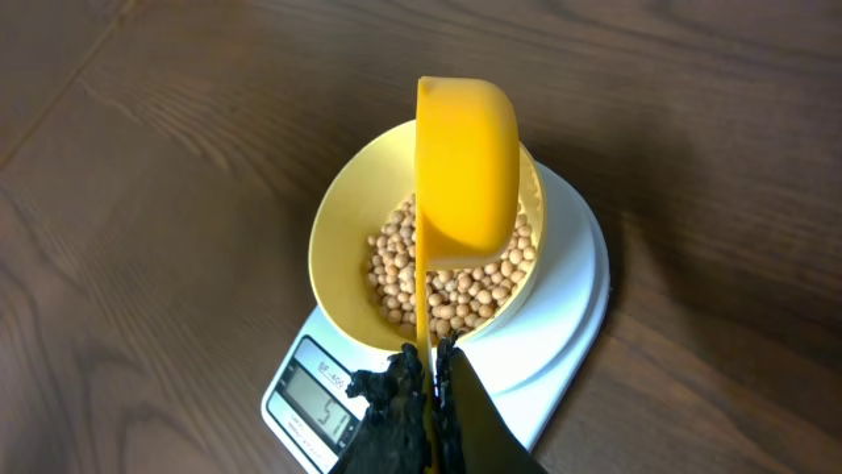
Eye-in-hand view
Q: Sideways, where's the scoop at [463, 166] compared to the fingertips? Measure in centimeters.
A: 1.2 centimeters right
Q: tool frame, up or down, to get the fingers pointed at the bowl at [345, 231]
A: down
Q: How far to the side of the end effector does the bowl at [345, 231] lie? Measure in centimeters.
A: 4.0 centimeters left
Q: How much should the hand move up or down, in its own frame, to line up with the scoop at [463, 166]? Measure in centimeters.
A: 4.1 centimeters up
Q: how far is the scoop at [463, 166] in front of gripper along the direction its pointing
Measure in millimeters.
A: 36 millimeters
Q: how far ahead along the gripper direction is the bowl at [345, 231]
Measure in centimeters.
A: 14.2 centimeters
